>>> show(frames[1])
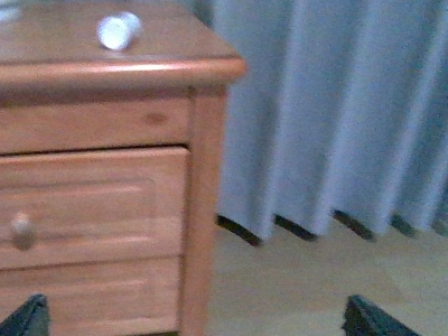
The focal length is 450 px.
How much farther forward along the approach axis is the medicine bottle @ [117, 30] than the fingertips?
Roughly 15.6 inches.
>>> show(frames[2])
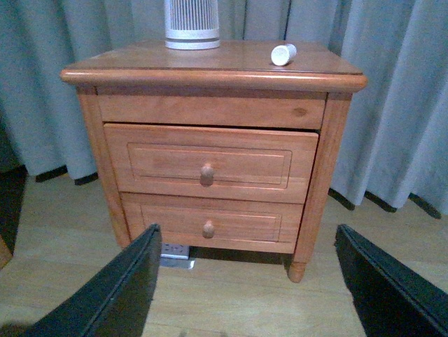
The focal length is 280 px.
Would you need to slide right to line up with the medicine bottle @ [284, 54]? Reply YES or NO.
YES
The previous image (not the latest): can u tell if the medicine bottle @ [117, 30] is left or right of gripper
left
